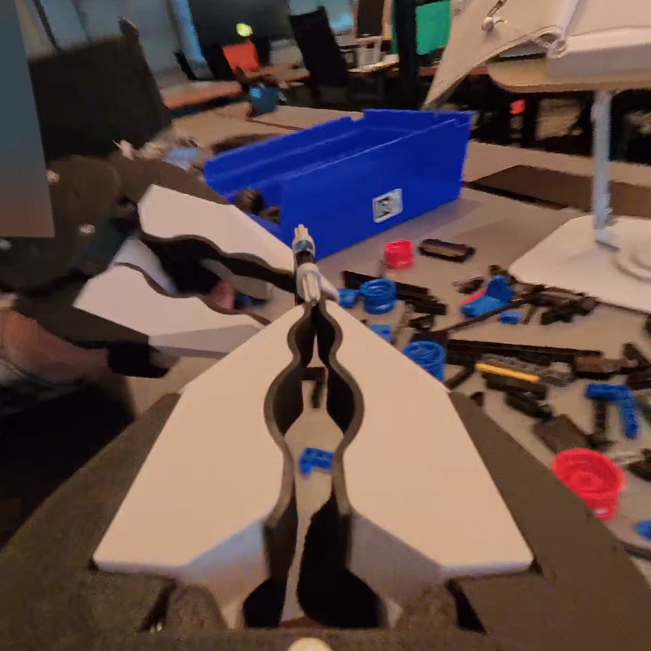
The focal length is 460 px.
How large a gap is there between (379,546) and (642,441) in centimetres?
25.9

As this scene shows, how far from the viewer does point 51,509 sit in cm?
6.8

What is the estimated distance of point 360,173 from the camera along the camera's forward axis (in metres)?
0.517

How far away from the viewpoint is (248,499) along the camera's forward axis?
0.232 ft

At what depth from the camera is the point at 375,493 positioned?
73 millimetres

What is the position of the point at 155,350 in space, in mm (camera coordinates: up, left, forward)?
(-11, 71, 190)

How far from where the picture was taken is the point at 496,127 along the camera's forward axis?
2710 mm

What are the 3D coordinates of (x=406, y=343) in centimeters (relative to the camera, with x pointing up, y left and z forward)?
(-1.5, -6.4, 37.2)

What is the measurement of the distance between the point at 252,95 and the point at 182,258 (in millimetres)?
1553

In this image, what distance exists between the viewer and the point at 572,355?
320mm

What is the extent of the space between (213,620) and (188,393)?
47 mm

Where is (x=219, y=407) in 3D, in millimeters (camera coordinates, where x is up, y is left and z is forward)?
(-16, 21, 89)

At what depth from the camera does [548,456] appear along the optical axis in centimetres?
26.3

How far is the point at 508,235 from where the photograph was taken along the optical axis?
1.682ft

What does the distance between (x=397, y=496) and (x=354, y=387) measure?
0.029m

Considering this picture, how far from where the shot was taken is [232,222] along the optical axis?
20.1 cm
